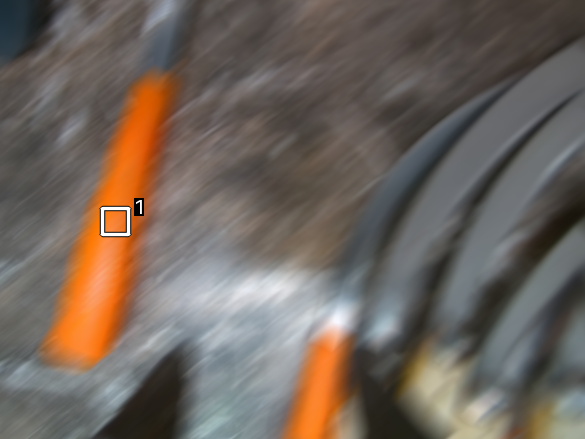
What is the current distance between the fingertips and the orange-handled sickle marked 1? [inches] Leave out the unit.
3.6
